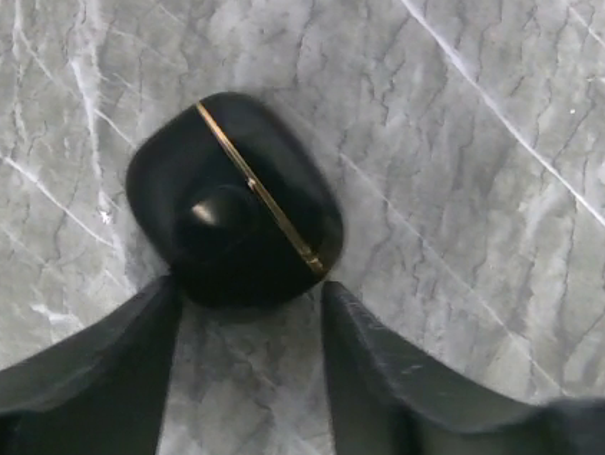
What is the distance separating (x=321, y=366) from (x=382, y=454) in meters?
0.092

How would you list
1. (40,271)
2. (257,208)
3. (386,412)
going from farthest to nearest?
(40,271) > (257,208) > (386,412)

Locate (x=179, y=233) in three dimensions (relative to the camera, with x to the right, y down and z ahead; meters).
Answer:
(-0.029, 0.001, 0.130)

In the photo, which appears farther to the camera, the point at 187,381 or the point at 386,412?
the point at 187,381

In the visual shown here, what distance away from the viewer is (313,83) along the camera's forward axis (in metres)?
0.152

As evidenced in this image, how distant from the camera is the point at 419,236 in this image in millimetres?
157

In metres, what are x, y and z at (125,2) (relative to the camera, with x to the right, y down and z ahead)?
(-0.047, -0.060, 0.145)

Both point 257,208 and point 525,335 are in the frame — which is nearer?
point 257,208

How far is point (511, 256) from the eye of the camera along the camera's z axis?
160 mm

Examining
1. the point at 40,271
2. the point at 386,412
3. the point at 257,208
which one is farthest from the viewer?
the point at 40,271

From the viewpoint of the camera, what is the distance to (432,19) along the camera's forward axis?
6.03 inches

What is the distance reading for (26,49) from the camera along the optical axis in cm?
14.4

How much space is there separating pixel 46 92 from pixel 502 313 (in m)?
0.139

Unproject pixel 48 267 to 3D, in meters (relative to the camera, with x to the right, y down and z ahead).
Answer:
(-0.069, 0.011, 0.149)

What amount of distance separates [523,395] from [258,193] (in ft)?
0.325

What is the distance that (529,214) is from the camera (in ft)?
0.524

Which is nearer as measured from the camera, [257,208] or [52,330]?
[257,208]

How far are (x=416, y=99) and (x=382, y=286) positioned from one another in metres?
0.052

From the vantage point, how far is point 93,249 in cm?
14.9

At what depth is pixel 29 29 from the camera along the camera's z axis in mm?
144

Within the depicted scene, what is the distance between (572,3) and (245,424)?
14.7cm

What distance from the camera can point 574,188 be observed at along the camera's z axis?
6.31 inches

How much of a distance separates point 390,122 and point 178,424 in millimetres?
102
